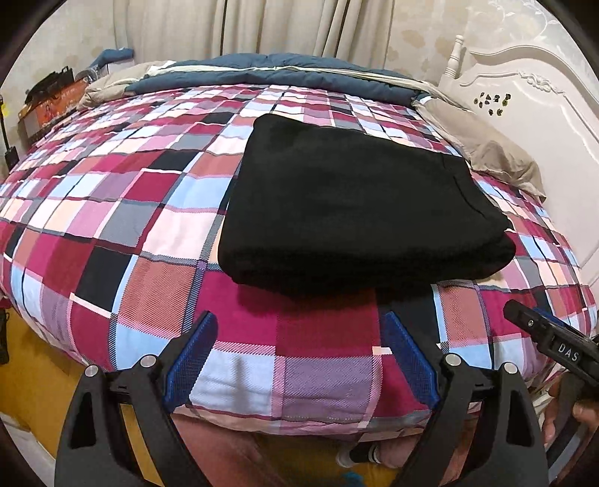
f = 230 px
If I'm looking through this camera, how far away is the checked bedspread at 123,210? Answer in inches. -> 7.7 in.
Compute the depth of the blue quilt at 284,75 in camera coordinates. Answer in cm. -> 67.3 cm.
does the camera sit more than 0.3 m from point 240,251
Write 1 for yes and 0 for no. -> 0
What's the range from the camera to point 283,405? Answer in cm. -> 13.1 cm.
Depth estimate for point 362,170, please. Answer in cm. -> 20.5 cm.
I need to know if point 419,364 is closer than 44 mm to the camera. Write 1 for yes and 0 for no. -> 0
